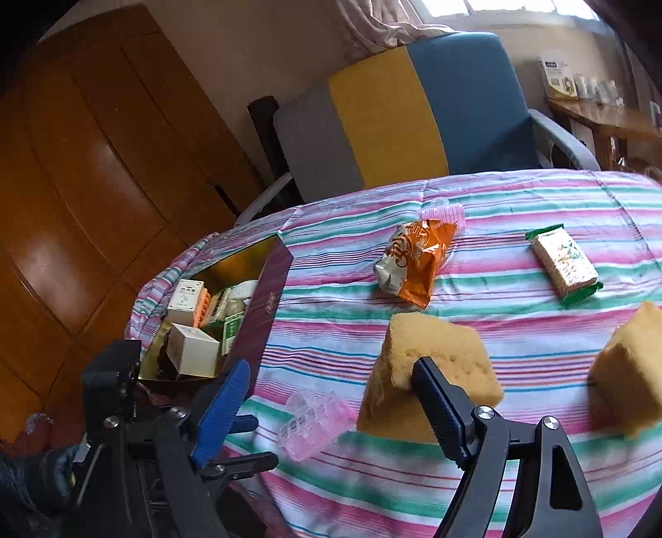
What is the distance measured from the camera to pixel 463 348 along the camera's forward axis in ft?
0.443

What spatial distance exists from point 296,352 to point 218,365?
11.5 cm

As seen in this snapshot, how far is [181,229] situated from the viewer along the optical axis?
1171 mm

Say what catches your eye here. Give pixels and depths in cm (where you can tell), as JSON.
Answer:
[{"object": "green-edged biscuit pack", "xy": [565, 265]}, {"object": "yellow-blue armchair", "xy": [413, 112], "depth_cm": 72.2}, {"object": "yellow sponge", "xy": [441, 339], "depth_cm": 14.0}, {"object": "orange snack bag", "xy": [413, 265], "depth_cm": 25.8}]

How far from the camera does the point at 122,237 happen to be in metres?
0.896

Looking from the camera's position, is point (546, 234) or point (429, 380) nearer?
point (429, 380)

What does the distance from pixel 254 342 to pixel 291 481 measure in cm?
16.9

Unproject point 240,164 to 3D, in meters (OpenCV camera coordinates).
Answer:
(-0.598, -0.836, 1.469)

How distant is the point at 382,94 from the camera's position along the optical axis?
2.399 ft

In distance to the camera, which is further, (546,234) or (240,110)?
(240,110)

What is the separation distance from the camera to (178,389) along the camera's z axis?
29.9 centimetres

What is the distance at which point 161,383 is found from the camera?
0.969ft

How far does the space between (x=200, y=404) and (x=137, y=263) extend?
1267 mm

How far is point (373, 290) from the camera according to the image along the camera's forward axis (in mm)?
301

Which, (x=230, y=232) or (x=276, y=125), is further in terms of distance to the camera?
(x=276, y=125)

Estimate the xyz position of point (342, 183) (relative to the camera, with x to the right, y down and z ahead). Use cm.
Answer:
(5.6, -48.0, 107.1)

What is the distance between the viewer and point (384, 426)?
0.128 m

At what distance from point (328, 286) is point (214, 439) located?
28.0 cm
